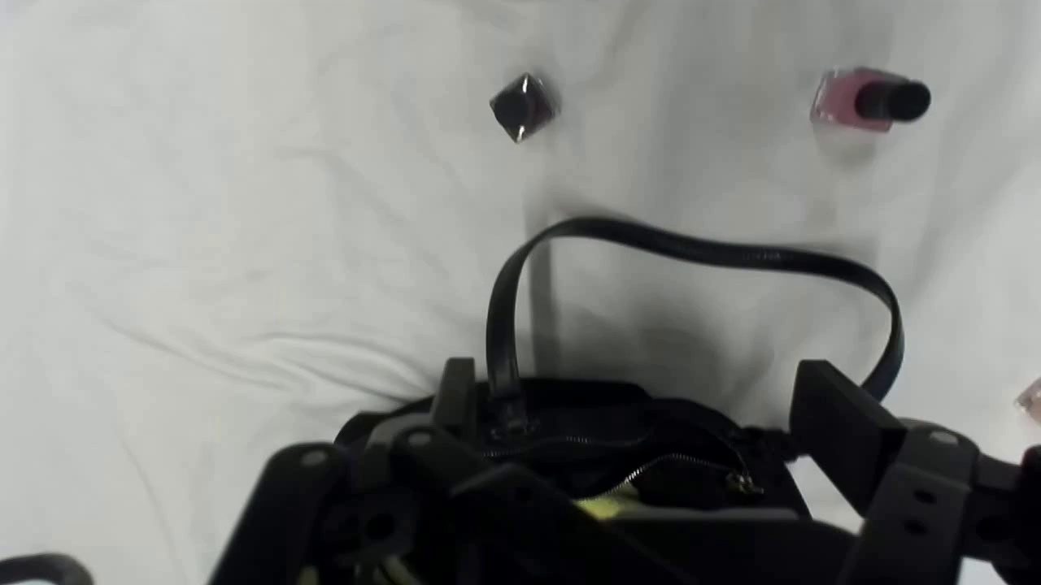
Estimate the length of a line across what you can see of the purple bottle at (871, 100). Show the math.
True size ≈ 2.8 cm
Edge pixels: (866, 129), (877, 70)
Apparent size = √((877 - 866)² + (129 - 70)²) = 60 px
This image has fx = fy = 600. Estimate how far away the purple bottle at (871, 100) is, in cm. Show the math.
Depth = focal length · true size / apparent size = 600 · 2.8 / 60 = 28.0 cm
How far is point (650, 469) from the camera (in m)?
0.382
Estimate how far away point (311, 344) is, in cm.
42.5
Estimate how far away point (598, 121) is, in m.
0.354
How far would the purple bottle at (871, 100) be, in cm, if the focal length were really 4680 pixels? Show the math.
Depth = focal length · true size / apparent size = 4680 · 2.8 / 60 = 218.4 cm
